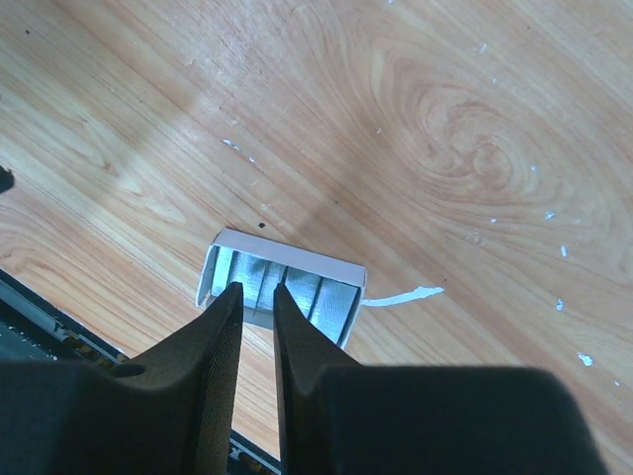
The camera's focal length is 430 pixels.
From where the picture was taken, the surface at (5, 196) is about 162 mm away.
The range from the camera to the surface at (561, 341) is 162 mm.
The surface at (519, 26) sits 119 mm from the camera.
The surface at (441, 73) appears at a camera distance of 126 mm.
The actual distance between the surface at (373, 71) and the surface at (5, 196) is close to 152 mm.
From the lens, the surface at (373, 71) is about 128 mm away.
Judging by eye, the surface at (40, 73) is 138 mm from the camera.
Along the camera's viewing axis, the surface at (69, 42) is 132 mm out.
